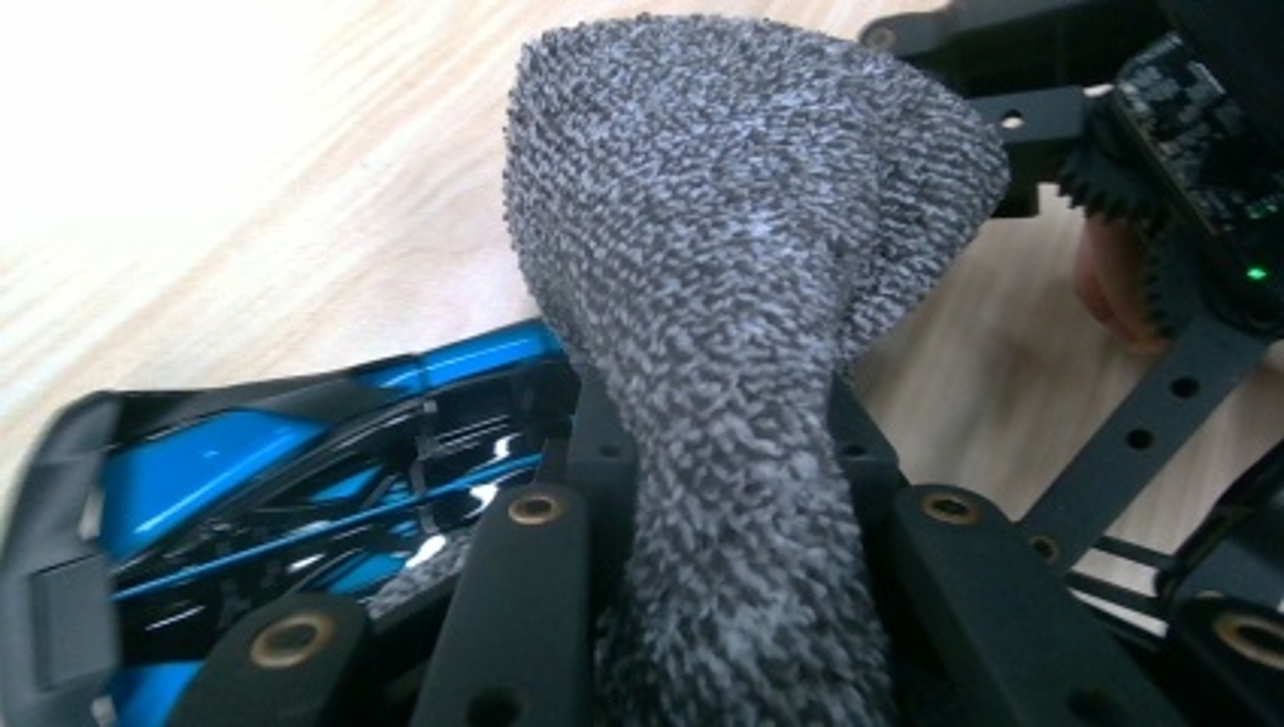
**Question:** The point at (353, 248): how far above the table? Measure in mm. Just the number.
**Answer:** 0

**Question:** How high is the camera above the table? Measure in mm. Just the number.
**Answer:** 147

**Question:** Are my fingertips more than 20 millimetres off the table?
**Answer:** Yes.

